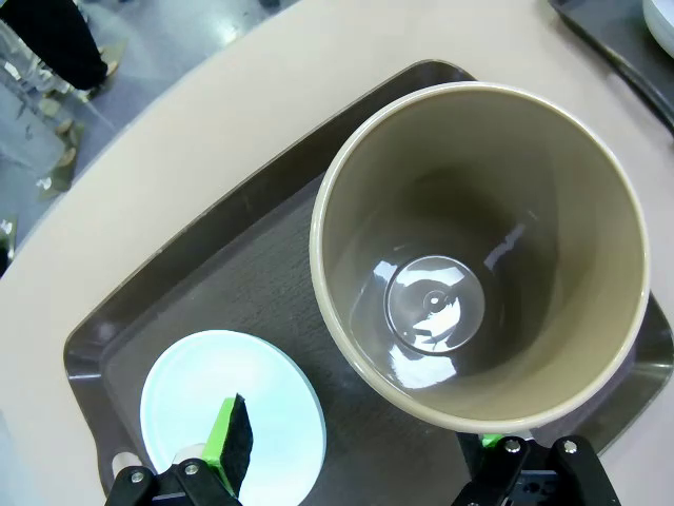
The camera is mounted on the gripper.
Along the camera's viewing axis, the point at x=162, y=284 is 26.5 cm out.
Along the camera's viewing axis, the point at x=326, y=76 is 29.0 cm out.
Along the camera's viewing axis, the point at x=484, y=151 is 11.6 cm out.
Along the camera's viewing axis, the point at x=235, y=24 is 147.2 cm out.
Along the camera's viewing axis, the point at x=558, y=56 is 26.3 cm out.
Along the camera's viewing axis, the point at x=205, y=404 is 21.1 cm out.
